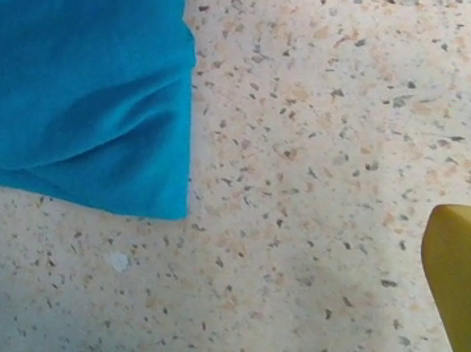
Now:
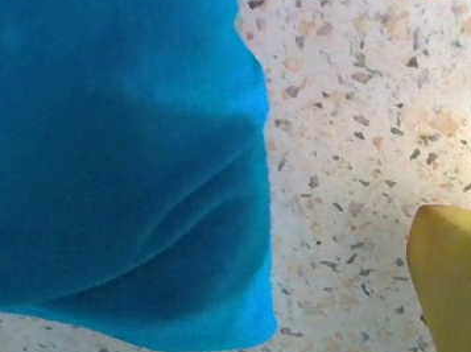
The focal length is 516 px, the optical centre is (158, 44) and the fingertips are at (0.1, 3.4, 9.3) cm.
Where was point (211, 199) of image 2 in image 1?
[151, 107]
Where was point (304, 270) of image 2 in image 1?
[210, 184]
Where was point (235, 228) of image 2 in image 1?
[164, 134]
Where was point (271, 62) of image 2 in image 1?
[207, 45]
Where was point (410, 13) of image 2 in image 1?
[287, 23]
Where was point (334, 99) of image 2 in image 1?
[240, 71]
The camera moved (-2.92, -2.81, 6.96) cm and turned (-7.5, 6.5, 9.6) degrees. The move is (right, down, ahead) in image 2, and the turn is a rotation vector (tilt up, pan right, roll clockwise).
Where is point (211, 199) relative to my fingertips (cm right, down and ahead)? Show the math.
Match in image 1: (151, 107)
Lens distortion: small
Corrected for the turn = (151, 107) rotated by (7.5, -6.5, -9.6) degrees = (98, 45)
Parallax in y = 45 − 199 = -154 px
Pixels from centre = 45 − 44 = 1 px
Depth = (focal length × move down − pixels from centre × move ahead) / parallax = (516 × (-2.81) − 1 × 6.96) / (-154) = (-1449.96 − 6.96) / (-154) = -1456.92 / (-154) = 9.5 cm
Right of the camera = (x − centre x) × depth / focal length = (211 − 158) × 9.5 / 516 = 1.0 cm
Down from the camera = (y − centre y) × depth / focal length = (199 − 44) × 9.5 / 516 = 2.9 cm
Offset = (right, down, depth) − fingertips = (1.0, 2.9, 9.5) − (0.1, 3.4, 9.3) = (0.9, -0.5, 0.2) cm
Would closing now pinch that exact spot? yes
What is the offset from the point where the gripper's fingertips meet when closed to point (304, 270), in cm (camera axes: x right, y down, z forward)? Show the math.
Match in image 1: (210, 184)
Lens distortion: small
Corrected for the turn = (210, 184) rotated by (7.5, -6.5, -9.6) degrees = (167, 108)
Parallax in y = 108 − 270 = -162 px
Pixels from centre = 108 − 44 = 64 px
Depth = (focal length × move down − pixels from centre × move ahead) / parallax = (516 × (-2.81) − 64 × 6.96) / (-162) = (-1449.96 − 445.44) / (-162) = -1895.4 / (-162) = 11.7 cm
Right of the camera = (x − centre x) × depth / focal length = (304 − 158) × 11.7 / 516 = 3.3 cm
Down from the camera = (y − centre y) × depth / focal length = (270 − 44) × 11.7 / 516 = 5.1 cm
Offset = (right, down, depth) − fingertips = (3.3, 5.1, 11.7) − (0.1, 3.4, 9.3) = (3.2, 1.7, 2.4) cm
Would closing now pinch that exact spot? no
